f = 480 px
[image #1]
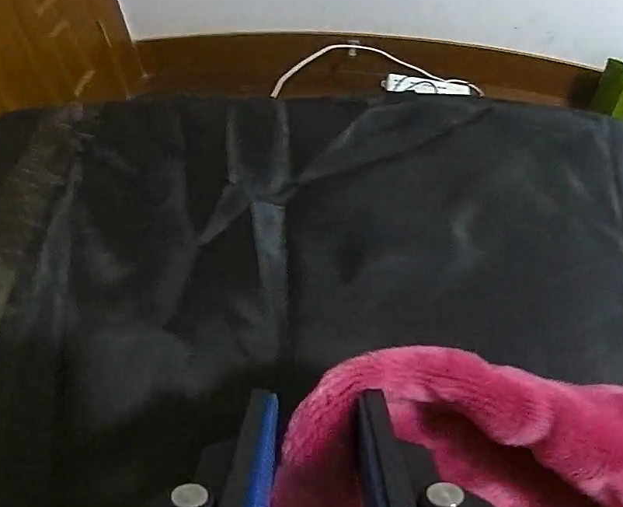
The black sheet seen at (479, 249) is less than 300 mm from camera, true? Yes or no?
Yes
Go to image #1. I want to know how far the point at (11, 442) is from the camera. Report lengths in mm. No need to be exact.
That's 155 mm.
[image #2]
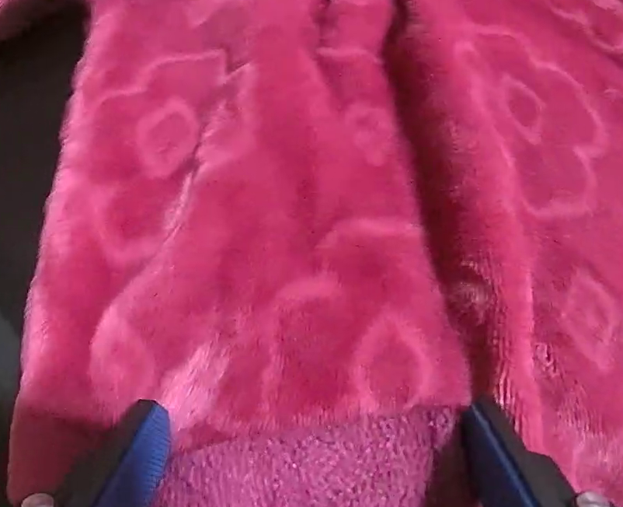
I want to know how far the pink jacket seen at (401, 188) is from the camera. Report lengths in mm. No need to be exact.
About 139 mm.
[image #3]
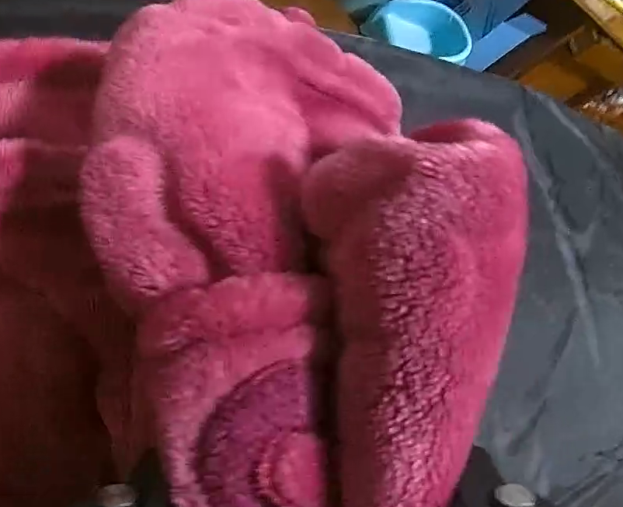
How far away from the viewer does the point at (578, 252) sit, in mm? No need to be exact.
Its depth is about 399 mm.
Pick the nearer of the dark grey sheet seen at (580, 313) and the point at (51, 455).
The point at (51, 455) sits closer.
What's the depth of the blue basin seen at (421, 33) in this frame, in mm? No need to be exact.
Around 1374 mm.
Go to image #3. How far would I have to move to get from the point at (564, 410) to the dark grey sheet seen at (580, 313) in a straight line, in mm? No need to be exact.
My estimate is 94 mm.
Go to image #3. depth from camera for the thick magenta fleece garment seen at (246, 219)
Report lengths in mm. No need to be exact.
About 98 mm from the camera.
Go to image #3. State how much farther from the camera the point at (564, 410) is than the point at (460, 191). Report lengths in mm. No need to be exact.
It's 252 mm farther away.
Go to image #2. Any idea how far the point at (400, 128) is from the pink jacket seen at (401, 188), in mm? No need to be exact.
My estimate is 23 mm.
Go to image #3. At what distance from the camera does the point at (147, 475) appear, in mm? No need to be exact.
The camera is 87 mm from the point at (147, 475).
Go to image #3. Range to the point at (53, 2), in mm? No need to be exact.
211 mm.
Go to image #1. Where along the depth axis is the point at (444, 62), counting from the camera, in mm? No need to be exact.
1351 mm.
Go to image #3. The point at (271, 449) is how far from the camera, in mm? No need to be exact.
It's 85 mm away.
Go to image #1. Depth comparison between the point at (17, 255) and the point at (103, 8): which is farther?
The point at (103, 8), it's more distant.
